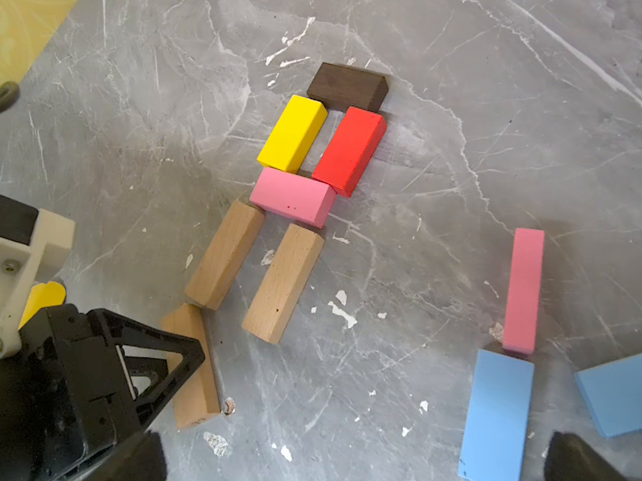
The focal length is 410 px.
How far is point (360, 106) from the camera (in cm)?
30.5
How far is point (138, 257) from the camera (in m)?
0.341
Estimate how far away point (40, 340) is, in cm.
20.4
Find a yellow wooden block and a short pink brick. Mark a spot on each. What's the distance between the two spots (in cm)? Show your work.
Yellow wooden block: at (303, 118), depth ≈ 31.9 cm
Short pink brick: at (299, 198), depth ≈ 29.4 cm
Difference in the image plane ≈ 6.0 cm
Depth difference = 31.9 - 29.4 = 2.5 cm
Distance = √(difference in the image plane² + depth difference²) = √(6.0² + 2.5²) = 6.5 cm
